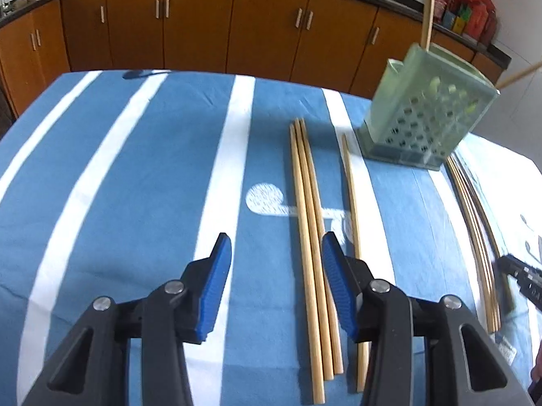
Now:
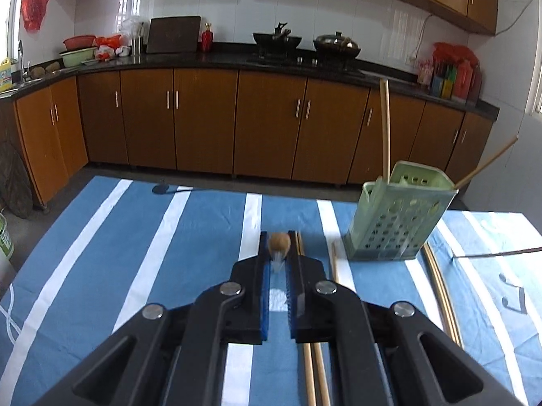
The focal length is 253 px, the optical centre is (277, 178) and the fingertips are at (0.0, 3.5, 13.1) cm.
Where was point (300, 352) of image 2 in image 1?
[299, 279]
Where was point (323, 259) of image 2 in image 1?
[332, 153]
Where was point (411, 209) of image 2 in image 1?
[449, 98]
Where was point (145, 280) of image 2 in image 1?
[95, 173]
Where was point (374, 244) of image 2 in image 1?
[397, 140]
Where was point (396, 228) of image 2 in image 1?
[426, 122]
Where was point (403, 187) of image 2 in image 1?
[444, 61]
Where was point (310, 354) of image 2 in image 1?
[313, 285]
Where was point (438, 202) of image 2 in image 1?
[477, 101]
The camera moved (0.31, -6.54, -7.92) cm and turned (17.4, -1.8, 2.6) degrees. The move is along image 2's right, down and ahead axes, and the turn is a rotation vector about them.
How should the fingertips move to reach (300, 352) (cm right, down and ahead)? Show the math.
In image 1: (299, 279)
Lens distortion: too large to triangulate
Depth: about 21.9 cm
Right of the camera: about 2.4 cm
Down from the camera: about 18.3 cm
Offset = (right, down, depth) - fingertips = (2.4, 18.3, 21.9) - (0.0, 3.5, 13.1) = (2.4, 14.8, 8.8) cm
Would the fingertips close on that exact spot? no
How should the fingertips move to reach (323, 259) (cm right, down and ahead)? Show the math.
In image 1: (332, 153)
Lens distortion: too large to triangulate
Depth: about 34.1 cm
Right of the camera: about 6.5 cm
Down from the camera: about 11.6 cm
Offset = (right, down, depth) - fingertips = (6.5, 11.6, 34.1) - (0.0, 3.5, 13.1) = (6.5, 8.1, 21.0) cm
Would the fingertips close on that exact spot? no
